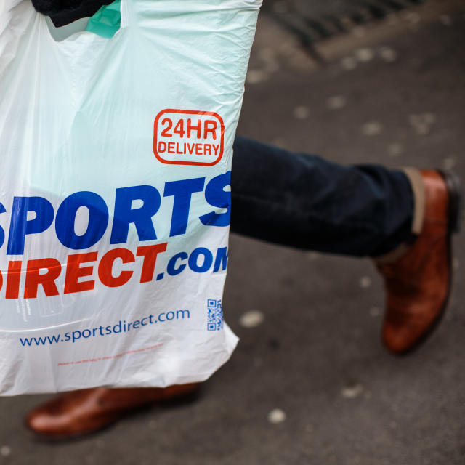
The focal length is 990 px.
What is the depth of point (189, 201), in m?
1.273
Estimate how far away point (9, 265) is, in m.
1.265
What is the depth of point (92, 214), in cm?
125.4
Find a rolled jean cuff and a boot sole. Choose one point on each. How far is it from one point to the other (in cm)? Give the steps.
Rolled jean cuff: pixel (415, 216), depth ~ 151.2 cm
Boot sole: pixel (125, 415), depth ~ 161.1 cm
Difference in the image plane ~ 54.5 cm
Depth difference = 161.1 - 151.2 = 9.9 cm
Distance = sqrt(difference in the image plane**2 + depth difference**2) = sqrt(54.5**2 + 9.9**2) = 55.4 cm
